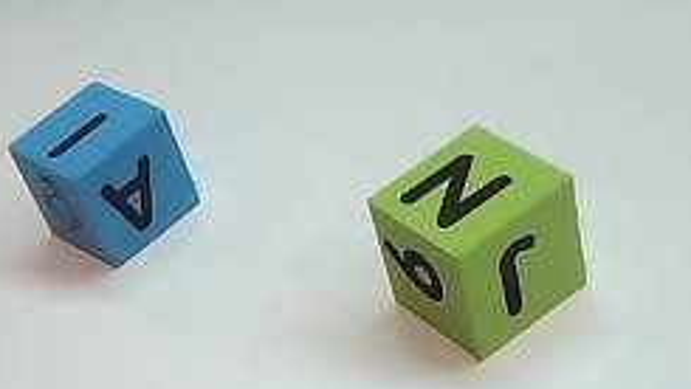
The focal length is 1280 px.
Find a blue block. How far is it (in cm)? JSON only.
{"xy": [105, 170], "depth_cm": 52.3}
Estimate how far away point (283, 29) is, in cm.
64.3
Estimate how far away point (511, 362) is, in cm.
45.0
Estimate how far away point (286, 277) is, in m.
0.516
